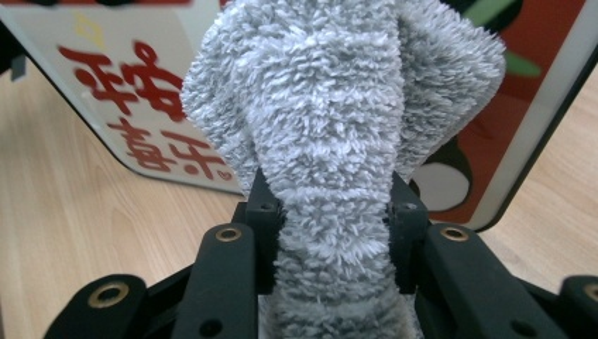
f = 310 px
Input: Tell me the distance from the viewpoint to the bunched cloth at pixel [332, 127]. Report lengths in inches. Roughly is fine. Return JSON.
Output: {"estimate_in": 3}
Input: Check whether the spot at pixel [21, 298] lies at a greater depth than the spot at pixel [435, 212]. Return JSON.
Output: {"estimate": true}
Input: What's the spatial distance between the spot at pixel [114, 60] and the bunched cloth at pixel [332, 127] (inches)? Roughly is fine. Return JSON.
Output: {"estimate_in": 7}
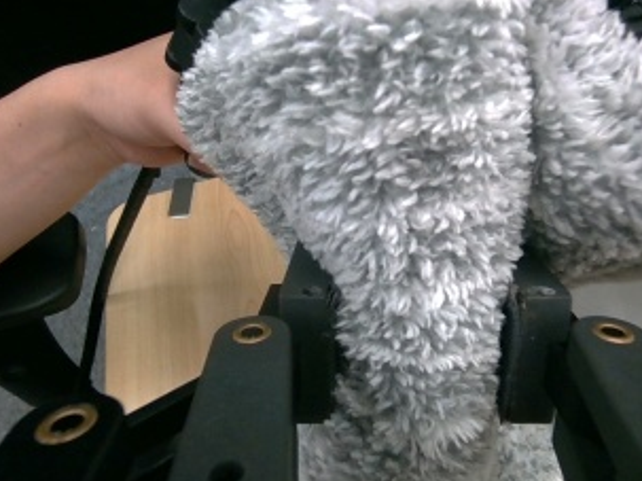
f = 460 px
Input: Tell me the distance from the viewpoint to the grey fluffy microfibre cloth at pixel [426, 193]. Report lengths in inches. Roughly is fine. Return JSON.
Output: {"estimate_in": 3}
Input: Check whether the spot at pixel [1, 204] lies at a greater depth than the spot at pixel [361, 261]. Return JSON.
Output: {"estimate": true}
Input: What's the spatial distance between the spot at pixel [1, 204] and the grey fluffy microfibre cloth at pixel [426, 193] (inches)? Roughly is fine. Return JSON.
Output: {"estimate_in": 11}
